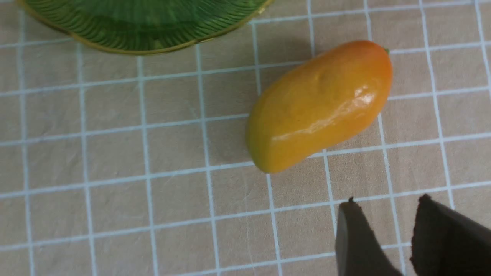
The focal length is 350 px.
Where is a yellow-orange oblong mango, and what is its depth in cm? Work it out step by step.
Position in the image: (318, 107)
Opposite edges: (245, 139), (392, 69)
Span in pixels = √((392 − 245)² + (139 − 69)²) = 163 px
Real span ≈ 11.4 cm
Distance from the camera = focal length × real span / span in pixels = 350 × 11.4 / 163 = 24.5 cm
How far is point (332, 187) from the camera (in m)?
0.282
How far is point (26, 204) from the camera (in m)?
0.279
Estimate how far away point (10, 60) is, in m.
0.291
